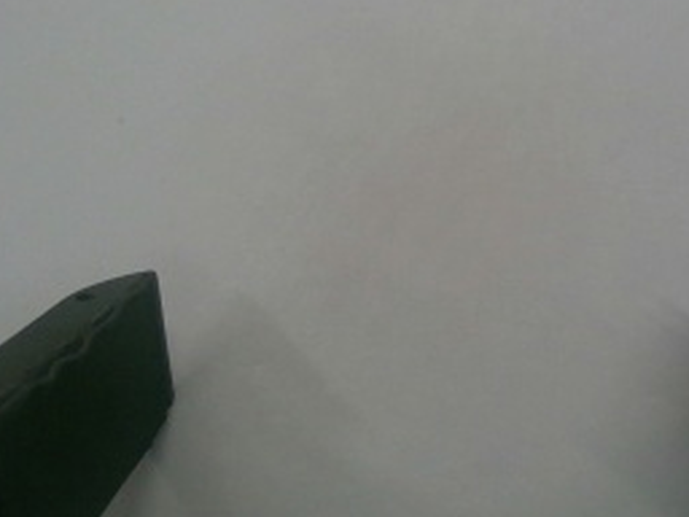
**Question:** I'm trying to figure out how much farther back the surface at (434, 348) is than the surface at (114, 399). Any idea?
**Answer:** 3.0 cm

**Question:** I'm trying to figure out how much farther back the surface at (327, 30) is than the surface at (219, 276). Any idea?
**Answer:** 2.3 cm

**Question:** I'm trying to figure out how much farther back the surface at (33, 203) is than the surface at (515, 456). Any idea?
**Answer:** 2.9 cm

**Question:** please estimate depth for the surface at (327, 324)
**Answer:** 10.7 cm

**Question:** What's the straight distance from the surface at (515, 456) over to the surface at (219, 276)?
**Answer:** 6.2 cm

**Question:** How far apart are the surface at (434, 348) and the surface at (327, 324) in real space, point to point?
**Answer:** 2.0 cm

